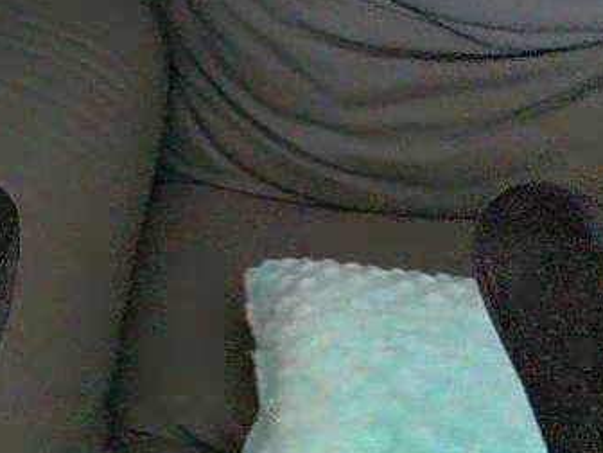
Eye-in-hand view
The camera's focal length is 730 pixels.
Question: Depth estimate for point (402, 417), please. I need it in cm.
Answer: 33.1cm

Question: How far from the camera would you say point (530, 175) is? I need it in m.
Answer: 0.625m

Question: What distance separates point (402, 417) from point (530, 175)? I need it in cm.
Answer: 34.9cm

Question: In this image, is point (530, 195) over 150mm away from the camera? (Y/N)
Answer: N

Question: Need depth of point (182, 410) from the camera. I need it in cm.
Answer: 42.9cm

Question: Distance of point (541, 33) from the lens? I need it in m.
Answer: 0.590m

